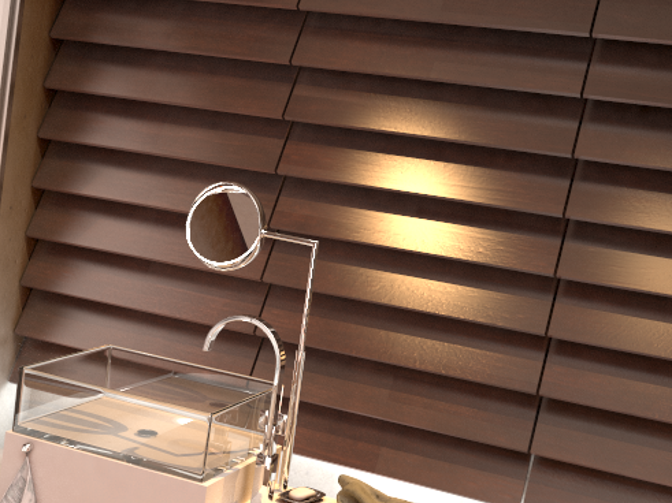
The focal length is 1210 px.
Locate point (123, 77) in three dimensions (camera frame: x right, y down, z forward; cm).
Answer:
(-78, -64, 439)

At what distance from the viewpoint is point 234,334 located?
14.3ft

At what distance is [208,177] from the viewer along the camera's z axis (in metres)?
4.33

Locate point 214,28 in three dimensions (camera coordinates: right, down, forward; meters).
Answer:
(-0.43, -0.80, 4.27)

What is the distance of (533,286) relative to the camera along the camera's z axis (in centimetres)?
397

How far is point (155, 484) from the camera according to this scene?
217 cm

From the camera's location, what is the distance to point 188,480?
2156mm

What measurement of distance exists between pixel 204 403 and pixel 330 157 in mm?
1769

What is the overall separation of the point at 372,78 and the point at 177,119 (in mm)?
747

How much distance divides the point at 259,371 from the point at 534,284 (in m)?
1.00

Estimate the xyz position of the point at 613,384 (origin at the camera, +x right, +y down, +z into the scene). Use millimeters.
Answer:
(857, 411, 3871)

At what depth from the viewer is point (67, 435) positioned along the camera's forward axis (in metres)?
2.23

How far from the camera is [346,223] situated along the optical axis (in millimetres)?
4120

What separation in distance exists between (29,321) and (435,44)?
1.86 m

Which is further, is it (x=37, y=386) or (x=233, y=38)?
(x=233, y=38)

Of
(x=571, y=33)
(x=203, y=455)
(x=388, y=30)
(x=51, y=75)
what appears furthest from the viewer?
(x=51, y=75)

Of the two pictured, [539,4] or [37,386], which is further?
[539,4]

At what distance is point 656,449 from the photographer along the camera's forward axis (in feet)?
12.6

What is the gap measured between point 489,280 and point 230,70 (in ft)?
3.86

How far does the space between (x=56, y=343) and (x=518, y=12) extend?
2066 mm

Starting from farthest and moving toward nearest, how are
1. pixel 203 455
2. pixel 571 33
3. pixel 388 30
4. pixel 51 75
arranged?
1. pixel 51 75
2. pixel 388 30
3. pixel 571 33
4. pixel 203 455

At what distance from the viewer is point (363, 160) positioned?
4104mm

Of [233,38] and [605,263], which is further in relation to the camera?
[233,38]
